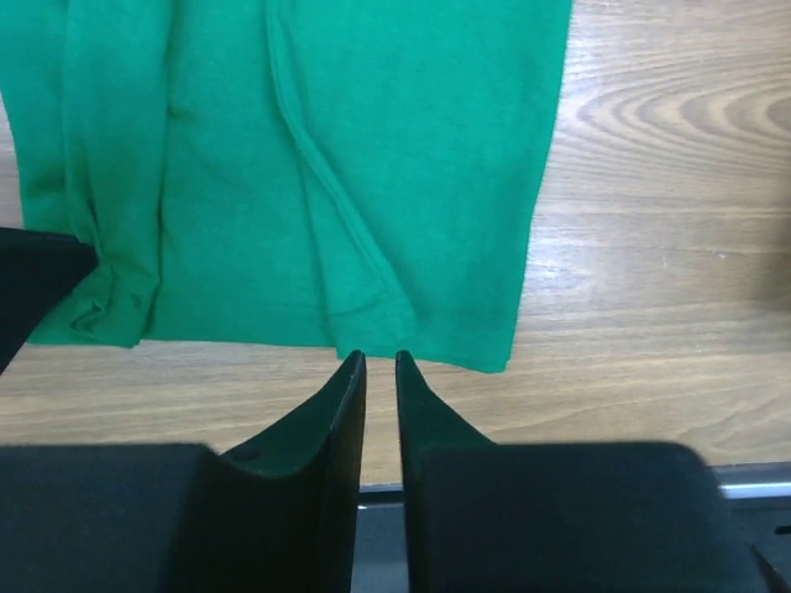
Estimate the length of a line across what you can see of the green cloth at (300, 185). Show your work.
True span ≈ 21.4 cm
Endpoints: (21, 185), (538, 185)
Apparent span = 538 − 21 = 517 px
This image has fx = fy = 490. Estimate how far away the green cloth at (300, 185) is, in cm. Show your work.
Distance = focal length × true span ÷ apparent span = 490 × 21.4 ÷ 517 = 20.3 cm
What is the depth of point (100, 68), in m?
0.176
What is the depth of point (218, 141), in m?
0.197
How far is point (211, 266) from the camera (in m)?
0.212
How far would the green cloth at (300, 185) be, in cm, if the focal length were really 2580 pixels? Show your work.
Distance = focal length × true span ÷ apparent span = 2580 × 21.4 ÷ 517 = 106.8 cm
